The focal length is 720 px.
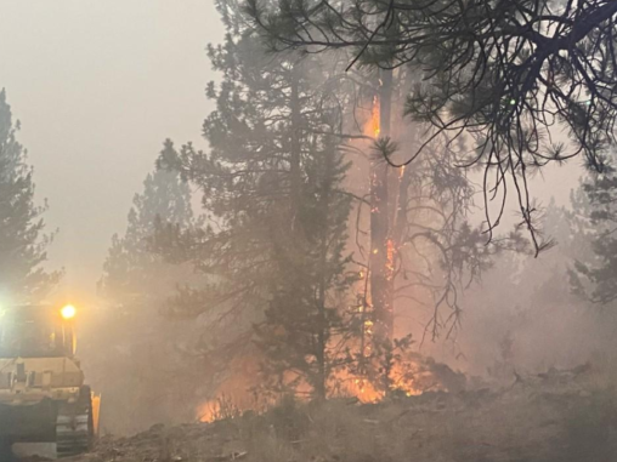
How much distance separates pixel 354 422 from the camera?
10388mm

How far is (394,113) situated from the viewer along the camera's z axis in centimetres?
2338

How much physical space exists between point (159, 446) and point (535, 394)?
18.7ft

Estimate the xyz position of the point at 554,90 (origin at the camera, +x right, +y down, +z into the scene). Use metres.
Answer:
(1.91, -1.09, 5.68)

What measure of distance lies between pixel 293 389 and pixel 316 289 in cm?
210

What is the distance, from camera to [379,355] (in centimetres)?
1625

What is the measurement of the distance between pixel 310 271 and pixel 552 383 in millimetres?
4848

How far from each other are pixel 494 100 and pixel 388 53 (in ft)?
3.08

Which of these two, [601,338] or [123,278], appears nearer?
[601,338]

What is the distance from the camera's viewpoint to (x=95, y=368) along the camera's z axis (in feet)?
116

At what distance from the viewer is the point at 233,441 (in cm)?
1000

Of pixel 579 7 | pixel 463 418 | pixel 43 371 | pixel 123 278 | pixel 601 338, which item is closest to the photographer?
pixel 579 7

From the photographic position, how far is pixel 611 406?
29.9 feet

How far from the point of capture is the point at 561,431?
865cm

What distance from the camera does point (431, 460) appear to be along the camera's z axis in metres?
8.07

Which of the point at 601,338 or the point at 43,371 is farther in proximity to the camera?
the point at 601,338

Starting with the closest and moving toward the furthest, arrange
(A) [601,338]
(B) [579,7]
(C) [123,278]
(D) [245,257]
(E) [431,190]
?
(B) [579,7] → (D) [245,257] → (E) [431,190] → (A) [601,338] → (C) [123,278]

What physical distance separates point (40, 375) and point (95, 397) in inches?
87.4

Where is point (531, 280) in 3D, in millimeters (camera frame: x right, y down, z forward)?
(13240, 2978, 43053)

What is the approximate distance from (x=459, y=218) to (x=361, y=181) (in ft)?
14.5

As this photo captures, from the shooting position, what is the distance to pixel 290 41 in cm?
608

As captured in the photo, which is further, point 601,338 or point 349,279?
point 601,338

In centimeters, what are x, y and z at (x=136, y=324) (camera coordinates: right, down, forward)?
(-848, 462, 3524)
